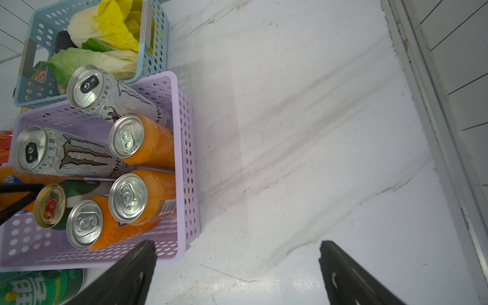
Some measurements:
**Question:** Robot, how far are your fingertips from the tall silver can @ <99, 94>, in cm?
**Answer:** 22.8 cm.

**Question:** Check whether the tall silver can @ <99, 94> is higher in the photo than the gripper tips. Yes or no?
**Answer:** Yes.

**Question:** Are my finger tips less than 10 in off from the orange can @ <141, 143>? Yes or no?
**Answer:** Yes.

